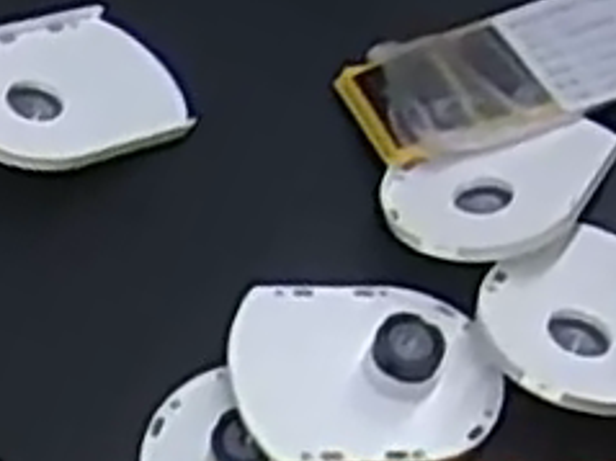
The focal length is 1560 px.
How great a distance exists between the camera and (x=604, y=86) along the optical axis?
491 mm

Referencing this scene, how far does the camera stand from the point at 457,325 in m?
0.454

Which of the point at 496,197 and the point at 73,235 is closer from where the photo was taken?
the point at 496,197

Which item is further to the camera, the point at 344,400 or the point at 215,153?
the point at 215,153

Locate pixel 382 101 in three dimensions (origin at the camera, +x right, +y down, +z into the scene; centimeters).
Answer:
(2.4, -4.1, 49.3)

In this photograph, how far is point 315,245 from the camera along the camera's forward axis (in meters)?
0.495

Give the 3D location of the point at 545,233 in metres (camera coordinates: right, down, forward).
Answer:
(0.068, 0.001, 0.450)

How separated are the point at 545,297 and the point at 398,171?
0.199 feet

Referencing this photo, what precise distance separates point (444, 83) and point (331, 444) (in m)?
0.125

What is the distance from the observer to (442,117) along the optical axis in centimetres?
47.5

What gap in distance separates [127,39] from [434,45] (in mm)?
101

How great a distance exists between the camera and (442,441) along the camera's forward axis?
428 mm

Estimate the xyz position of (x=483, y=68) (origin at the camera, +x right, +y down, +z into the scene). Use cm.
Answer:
(5.6, -5.2, 49.5)

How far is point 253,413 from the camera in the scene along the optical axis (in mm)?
424

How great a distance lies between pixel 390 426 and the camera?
16.86 inches

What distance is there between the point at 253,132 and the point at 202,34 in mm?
123

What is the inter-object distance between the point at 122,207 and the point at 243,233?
0.042 meters

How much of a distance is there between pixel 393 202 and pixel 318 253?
0.035 meters

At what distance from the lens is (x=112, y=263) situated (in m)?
0.535

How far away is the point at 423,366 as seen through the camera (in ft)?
1.424
